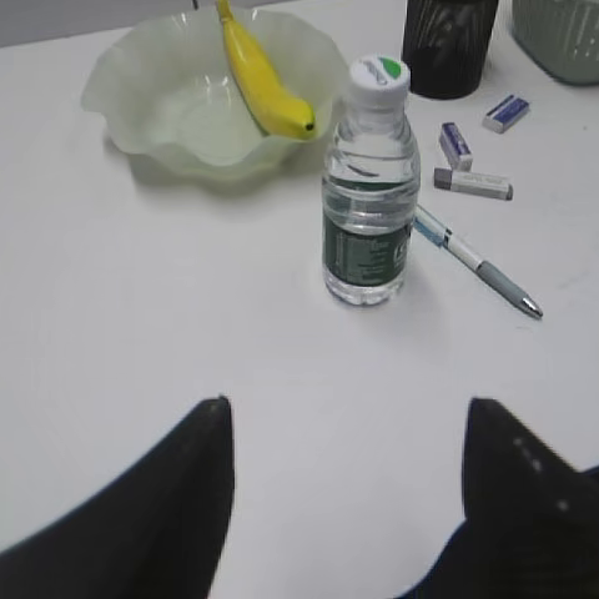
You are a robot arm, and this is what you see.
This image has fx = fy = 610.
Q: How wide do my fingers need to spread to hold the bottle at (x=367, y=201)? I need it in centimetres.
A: 5.5 centimetres
